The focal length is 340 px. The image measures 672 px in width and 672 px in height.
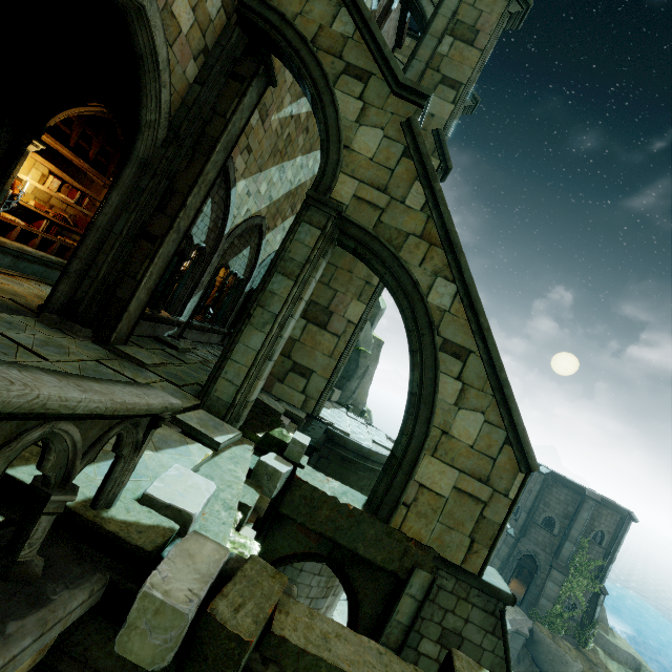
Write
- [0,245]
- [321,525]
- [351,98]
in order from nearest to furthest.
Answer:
[321,525]
[351,98]
[0,245]

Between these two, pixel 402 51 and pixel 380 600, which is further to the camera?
pixel 402 51

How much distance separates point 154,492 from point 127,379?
10.9ft

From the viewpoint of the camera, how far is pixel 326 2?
22.8 ft

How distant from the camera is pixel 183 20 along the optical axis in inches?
239

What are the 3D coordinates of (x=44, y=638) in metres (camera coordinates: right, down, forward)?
(-1.55, 1.61, 1.79)

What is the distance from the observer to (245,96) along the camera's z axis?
707 cm

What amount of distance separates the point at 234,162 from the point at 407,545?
10.5m

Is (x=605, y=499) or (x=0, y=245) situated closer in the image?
(x=0, y=245)

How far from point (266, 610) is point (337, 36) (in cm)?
932

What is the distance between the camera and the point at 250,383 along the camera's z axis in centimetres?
653

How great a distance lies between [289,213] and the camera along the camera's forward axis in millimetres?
16062

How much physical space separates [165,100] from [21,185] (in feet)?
16.0

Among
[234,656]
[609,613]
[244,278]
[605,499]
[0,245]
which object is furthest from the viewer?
[609,613]

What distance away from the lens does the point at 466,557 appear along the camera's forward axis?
6238mm

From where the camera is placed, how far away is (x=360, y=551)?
20.5 feet

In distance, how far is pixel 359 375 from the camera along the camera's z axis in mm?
17047

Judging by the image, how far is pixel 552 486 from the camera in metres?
26.1

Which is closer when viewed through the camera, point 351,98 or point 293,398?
point 351,98

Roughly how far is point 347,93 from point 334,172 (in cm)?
168

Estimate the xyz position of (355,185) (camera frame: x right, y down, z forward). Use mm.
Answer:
(388, -3008, 6707)

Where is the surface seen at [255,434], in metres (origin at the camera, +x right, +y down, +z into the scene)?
(-1.61, 1.97, 6.74)

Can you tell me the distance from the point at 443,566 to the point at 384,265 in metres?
5.76
